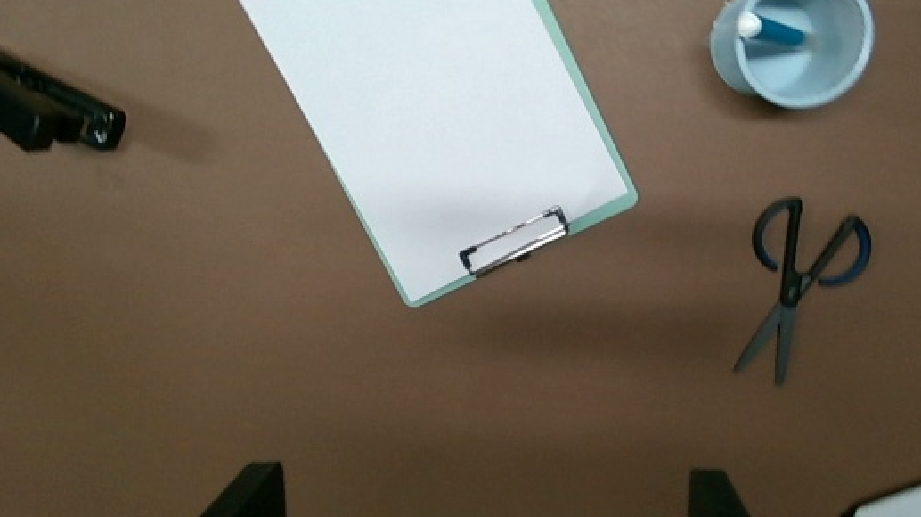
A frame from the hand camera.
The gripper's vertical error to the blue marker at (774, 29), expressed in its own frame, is 163mm up.
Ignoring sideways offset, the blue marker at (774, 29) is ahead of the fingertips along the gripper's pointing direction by 332mm.
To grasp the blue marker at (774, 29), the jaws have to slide right.
